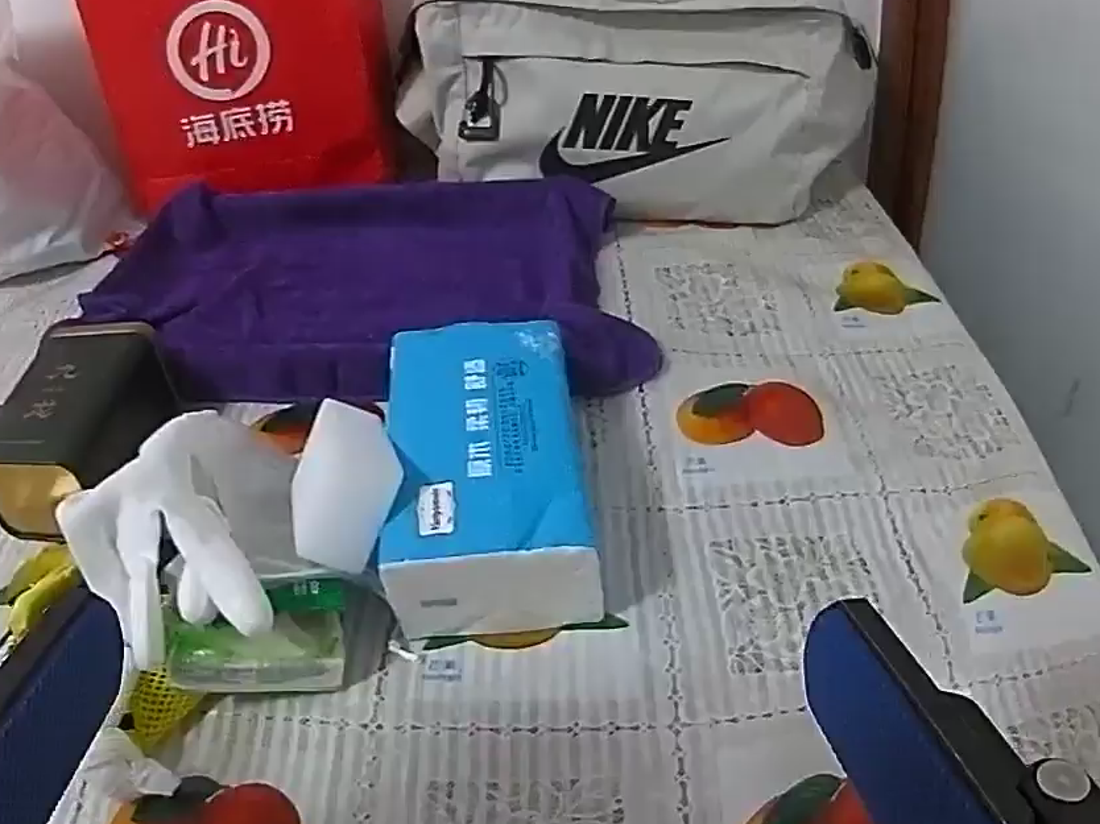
**Were the white sponge block seen at (347,480) exchanged with an item placed at the very middle of the picture, in which direction, left or right, would the item be carried?
A) left
B) right**
A

**Suppose the red paper bag seen at (236,33) and a cup placed at the exact middle of the image trade positions. Which way does the red paper bag seen at (236,33) travel, right or left?
A) left
B) right**
B

